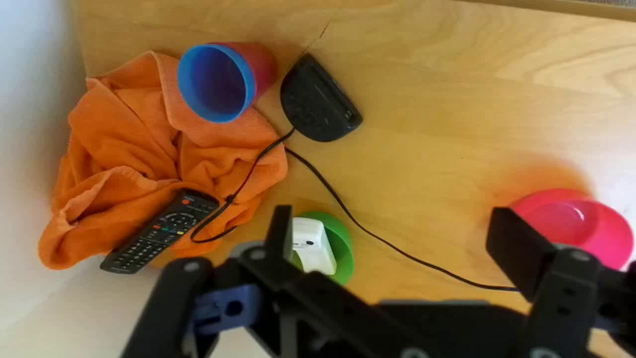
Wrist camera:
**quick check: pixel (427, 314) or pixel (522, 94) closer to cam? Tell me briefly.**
Going with pixel (427, 314).

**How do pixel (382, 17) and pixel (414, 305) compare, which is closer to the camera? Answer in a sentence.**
I'd say pixel (414, 305).

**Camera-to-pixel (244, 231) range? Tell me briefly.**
56.5 centimetres, roughly.

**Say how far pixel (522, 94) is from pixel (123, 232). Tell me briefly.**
50.0 centimetres or so.

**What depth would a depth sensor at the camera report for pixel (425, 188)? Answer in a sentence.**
That's 45.2 centimetres.

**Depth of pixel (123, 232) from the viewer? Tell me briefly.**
47.5 centimetres from the camera.

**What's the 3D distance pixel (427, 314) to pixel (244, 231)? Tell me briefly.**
Roughly 49.7 centimetres.

